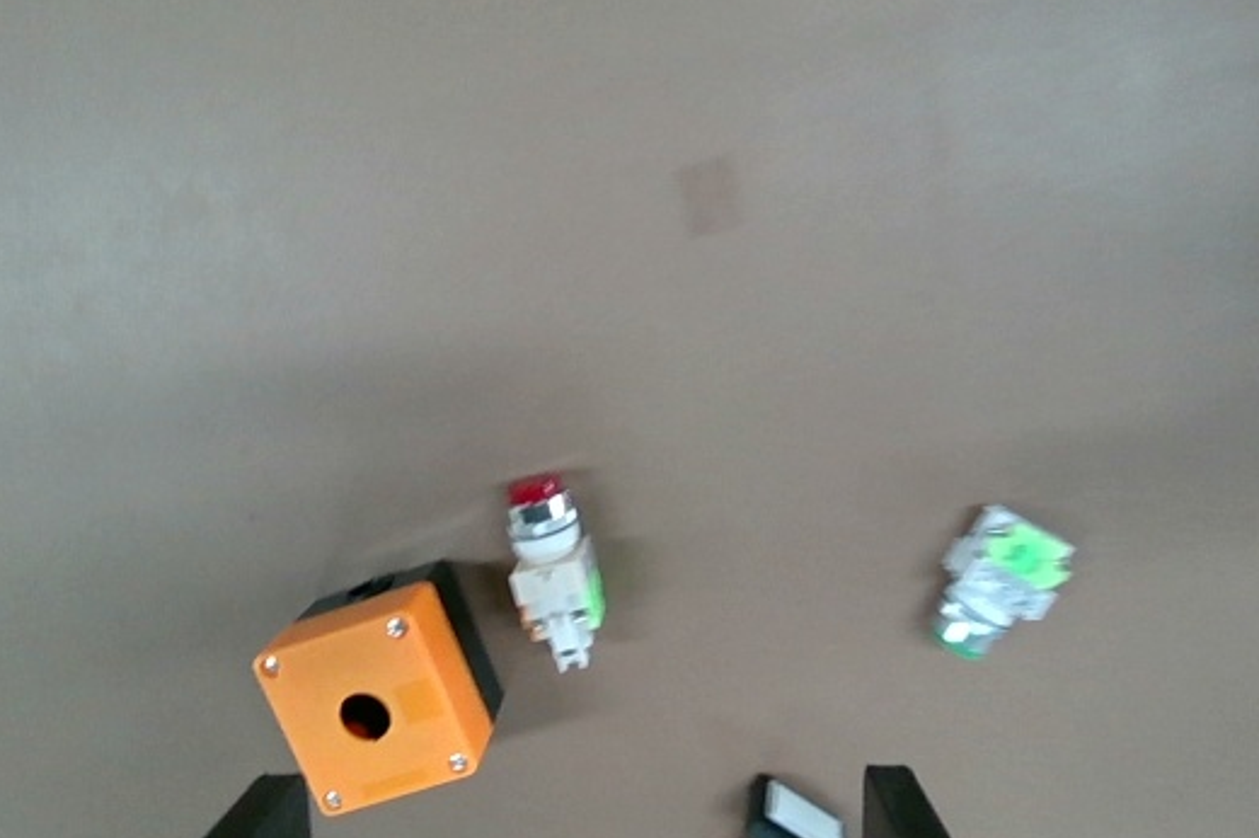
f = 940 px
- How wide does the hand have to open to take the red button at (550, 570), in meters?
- I'd put it at 0.039 m.
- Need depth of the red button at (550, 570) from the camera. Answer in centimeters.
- It's roughly 40.0 cm from the lens.
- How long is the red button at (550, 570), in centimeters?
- It measures roughly 8.5 cm.
